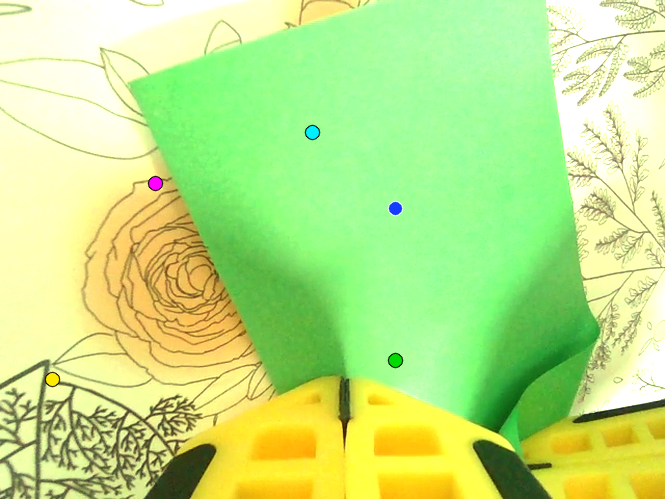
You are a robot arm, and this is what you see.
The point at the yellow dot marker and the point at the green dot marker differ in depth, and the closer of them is the point at the yellow dot marker.
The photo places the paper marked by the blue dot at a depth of 3.5 inches.
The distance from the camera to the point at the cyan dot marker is 3.0 inches.
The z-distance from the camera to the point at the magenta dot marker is 2.8 inches.
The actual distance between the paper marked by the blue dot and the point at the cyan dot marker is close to 1.0 inches.
